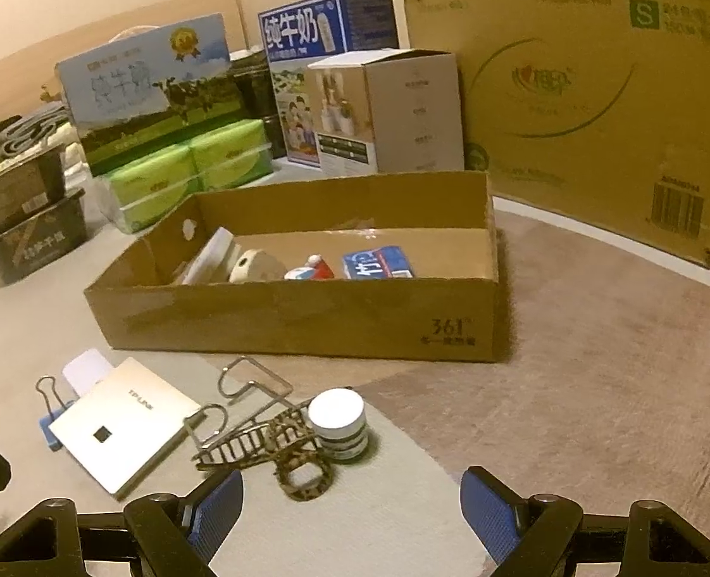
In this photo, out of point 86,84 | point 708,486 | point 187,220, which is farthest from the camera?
point 86,84

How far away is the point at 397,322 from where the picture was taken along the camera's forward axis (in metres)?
0.310

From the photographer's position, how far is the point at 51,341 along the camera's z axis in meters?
0.431

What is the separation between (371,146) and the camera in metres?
0.497

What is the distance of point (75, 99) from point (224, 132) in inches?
9.67

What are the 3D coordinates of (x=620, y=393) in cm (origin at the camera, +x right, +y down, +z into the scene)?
(17.4, 6.3, 26.9)

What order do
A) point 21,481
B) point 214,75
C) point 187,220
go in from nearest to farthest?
point 21,481 < point 187,220 < point 214,75

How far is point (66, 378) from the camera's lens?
338 millimetres

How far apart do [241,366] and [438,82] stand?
0.382m

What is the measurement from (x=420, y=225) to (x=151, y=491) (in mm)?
365

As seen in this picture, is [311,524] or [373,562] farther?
[311,524]

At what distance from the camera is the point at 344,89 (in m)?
0.491

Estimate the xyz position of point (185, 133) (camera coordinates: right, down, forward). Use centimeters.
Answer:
(-27.1, -26.0, 71.0)

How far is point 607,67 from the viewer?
1.226ft

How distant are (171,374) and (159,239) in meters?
0.179

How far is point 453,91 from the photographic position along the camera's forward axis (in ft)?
1.707

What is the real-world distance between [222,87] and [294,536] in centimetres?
70.8

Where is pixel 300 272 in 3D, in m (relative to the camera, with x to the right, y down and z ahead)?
(-0.041, -0.012, 0.357)

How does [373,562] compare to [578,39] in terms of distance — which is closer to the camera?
[373,562]

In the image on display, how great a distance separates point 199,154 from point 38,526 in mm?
685

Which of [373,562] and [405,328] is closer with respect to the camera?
[373,562]

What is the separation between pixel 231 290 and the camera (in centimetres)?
32.3

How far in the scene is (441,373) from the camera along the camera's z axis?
31.3 centimetres
